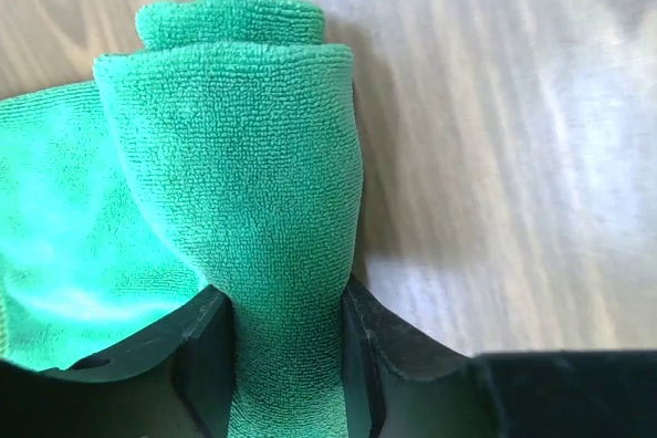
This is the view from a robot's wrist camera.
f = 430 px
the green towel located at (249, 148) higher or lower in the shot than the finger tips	Higher.
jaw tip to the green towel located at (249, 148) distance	6 centimetres.
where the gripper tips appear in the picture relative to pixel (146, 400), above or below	Above.
